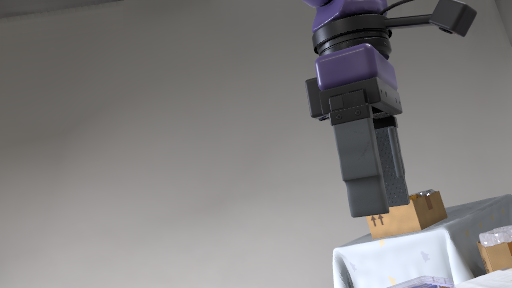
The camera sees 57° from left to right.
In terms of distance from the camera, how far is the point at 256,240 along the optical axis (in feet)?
10.335

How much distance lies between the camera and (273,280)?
10.232 feet

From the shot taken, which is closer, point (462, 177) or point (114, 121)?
point (114, 121)

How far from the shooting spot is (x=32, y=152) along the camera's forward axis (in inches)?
117.93

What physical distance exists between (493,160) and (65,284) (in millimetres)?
3147

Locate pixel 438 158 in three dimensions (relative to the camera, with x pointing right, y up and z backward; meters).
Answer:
(1.361, -0.108, -3.526)

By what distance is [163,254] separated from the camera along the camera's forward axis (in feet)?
9.911

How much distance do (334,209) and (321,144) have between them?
1.530ft

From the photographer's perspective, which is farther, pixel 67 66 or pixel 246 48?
pixel 246 48

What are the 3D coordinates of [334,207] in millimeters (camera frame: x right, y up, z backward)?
(547, -443, -3298)

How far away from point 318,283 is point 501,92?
2113 millimetres

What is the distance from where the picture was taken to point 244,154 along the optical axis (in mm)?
3252

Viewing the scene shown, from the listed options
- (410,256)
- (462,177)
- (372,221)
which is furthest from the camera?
(462,177)

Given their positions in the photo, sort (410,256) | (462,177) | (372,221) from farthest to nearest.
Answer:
(462,177) > (372,221) > (410,256)

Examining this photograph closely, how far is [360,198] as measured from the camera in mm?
362

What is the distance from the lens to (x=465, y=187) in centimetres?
352.0

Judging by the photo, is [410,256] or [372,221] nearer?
[410,256]

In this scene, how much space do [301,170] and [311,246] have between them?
523mm

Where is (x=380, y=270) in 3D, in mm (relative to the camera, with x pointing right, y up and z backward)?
(600, -609, -2277)

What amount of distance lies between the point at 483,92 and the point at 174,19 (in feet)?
8.006

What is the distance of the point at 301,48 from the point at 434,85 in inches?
42.55

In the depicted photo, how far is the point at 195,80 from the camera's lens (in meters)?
3.292

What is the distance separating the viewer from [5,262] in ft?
9.322
